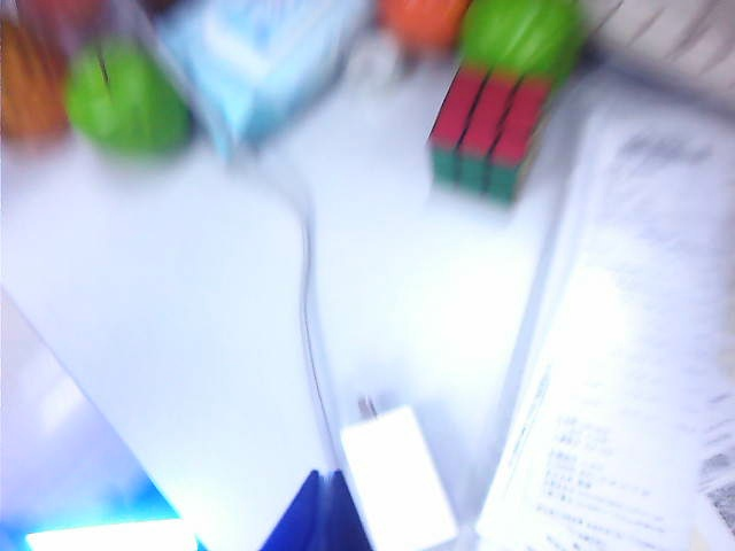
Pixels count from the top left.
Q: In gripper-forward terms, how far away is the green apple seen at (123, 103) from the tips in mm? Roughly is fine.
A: 293 mm
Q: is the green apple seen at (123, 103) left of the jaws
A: yes
